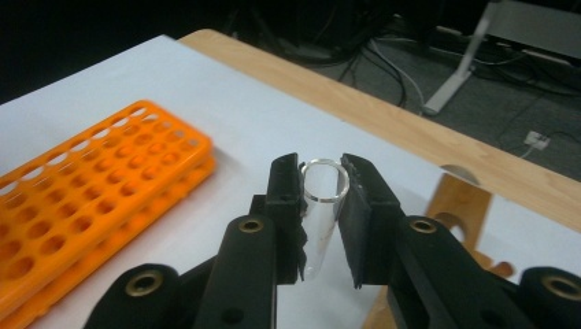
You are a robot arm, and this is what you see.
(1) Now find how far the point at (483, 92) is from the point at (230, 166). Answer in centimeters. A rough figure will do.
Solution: roughly 157 cm
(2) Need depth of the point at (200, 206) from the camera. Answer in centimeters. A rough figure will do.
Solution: roughly 31 cm
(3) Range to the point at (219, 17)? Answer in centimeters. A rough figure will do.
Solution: roughly 145 cm
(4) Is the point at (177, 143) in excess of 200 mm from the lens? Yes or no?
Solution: yes
